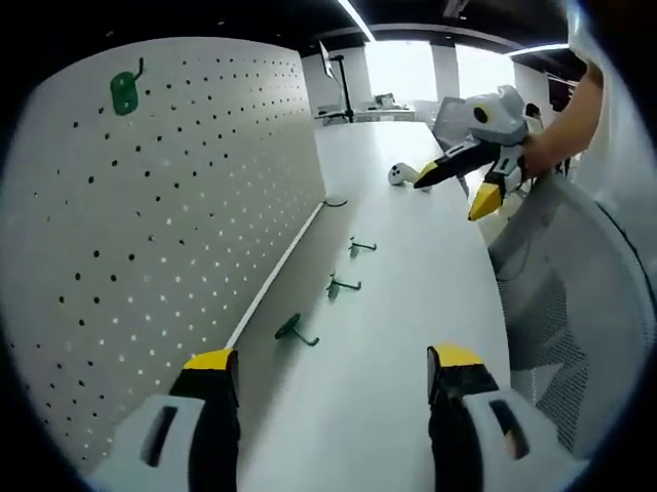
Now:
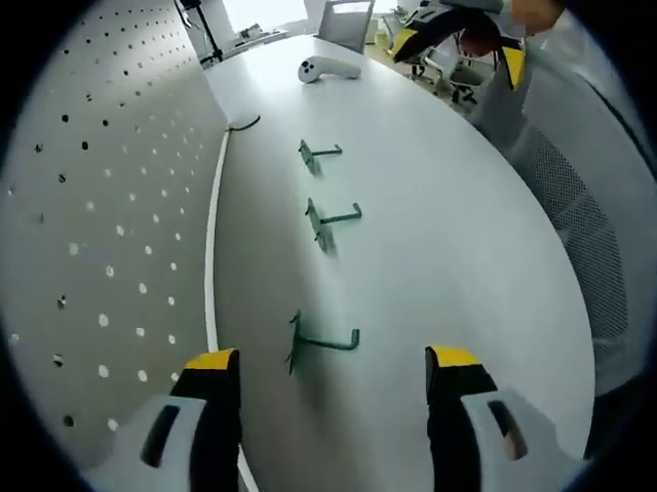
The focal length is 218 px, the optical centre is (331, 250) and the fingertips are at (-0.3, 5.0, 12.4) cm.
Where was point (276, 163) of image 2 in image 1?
[335, 242]
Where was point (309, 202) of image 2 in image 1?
[334, 271]
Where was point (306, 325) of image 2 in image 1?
[298, 323]
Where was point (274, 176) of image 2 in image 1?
[328, 250]
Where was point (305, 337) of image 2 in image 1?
[294, 328]
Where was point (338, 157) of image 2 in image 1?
[371, 252]
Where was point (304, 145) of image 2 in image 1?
[354, 236]
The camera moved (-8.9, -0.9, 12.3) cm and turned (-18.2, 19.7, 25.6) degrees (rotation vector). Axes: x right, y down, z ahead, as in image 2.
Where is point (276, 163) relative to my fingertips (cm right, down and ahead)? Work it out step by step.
In image 1: (335, 242)
Lens distortion: too large to triangulate
Estimated depth ~ 22.7 cm
Right of the camera ~ -6.2 cm
Down from the camera ~ -9.8 cm
From the fingertips = (right, down, depth) - fingertips = (-6.2, -9.8, 22.7) - (-0.3, 5.0, 12.4) = (-5.9, -14.8, 10.3) cm
If I closed now, would that point be between the fingertips? no
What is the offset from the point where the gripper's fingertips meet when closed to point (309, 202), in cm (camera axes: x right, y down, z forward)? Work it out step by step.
In image 1: (334, 271)
Lens distortion: small
With the camera's turn undone = (334, 271) rotated by (18.2, -19.7, -25.6) degrees = (251, 216)
Disparity in x = 251 - 309 = -58 px
Pixels from centre = 251 - 331 = -80 px
Depth = (focal length * move right - pixels from centre * move ahead) / disparity = (218 * (-8.9) - (-80) * 12.3) / (-58) = (-1940.2 - (-984)) / (-58) = -956.2 / (-58) = 16.5 cm
Right of the camera = (x - centre x) * depth / focal length = (309 - 331) * 16.5 / 218 = -1.7 cm
Down from the camera = (y - centre y) * depth / focal length = (202 - 250) * 16.5 / 218 = -3.6 cm
From the fingertips = (right, down, depth) - fingertips = (-1.7, -3.6, 16.5) - (-0.3, 5.0, 12.4) = (-1.4, -8.6, 4.1) cm
If I closed now, would that point be between the fingertips? no
